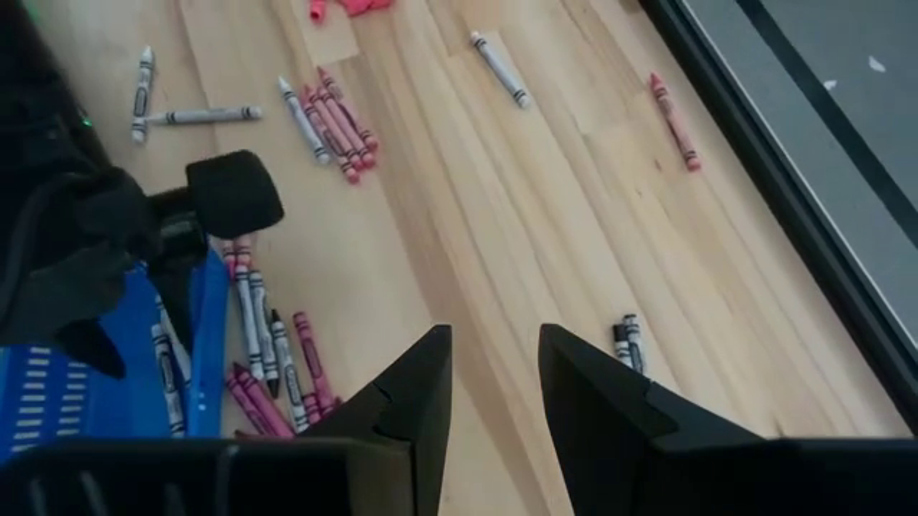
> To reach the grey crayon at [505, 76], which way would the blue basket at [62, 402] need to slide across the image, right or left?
right
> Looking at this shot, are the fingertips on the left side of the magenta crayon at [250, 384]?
No.
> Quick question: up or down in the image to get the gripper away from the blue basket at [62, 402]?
up
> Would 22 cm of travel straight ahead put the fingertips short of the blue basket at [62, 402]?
No.
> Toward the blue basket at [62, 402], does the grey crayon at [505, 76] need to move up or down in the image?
down
